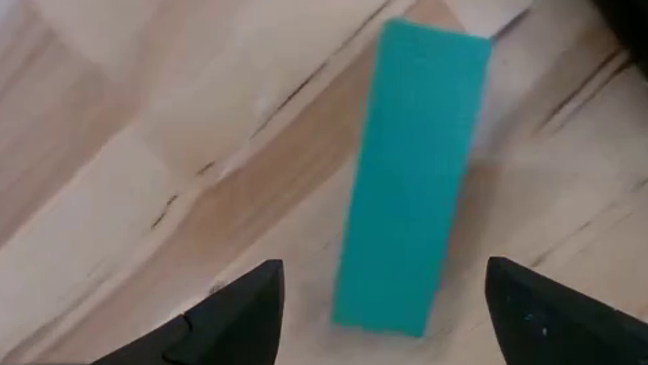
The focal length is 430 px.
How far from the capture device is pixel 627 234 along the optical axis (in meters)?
0.115

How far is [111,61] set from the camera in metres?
0.118

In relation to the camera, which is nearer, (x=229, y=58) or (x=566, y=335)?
(x=566, y=335)

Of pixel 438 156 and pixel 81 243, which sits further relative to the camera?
pixel 81 243

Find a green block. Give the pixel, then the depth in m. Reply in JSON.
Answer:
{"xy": [411, 173], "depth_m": 0.100}

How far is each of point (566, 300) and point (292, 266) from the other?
7.2cm

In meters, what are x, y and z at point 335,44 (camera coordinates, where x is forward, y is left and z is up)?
(0.114, -0.003, 0.036)

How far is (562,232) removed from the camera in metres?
0.116

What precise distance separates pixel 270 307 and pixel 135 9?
0.276 ft

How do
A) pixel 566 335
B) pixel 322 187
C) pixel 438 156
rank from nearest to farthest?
1. pixel 566 335
2. pixel 438 156
3. pixel 322 187

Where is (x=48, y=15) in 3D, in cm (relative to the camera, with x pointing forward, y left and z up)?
(11.7, 7.2, 4.3)

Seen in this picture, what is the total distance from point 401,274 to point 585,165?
60 mm

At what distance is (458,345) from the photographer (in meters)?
0.125

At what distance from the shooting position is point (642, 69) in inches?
4.15

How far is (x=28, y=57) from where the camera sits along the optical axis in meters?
0.119

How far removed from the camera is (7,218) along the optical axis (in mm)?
126

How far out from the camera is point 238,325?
0.241 ft

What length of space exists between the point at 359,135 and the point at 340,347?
6.3 cm
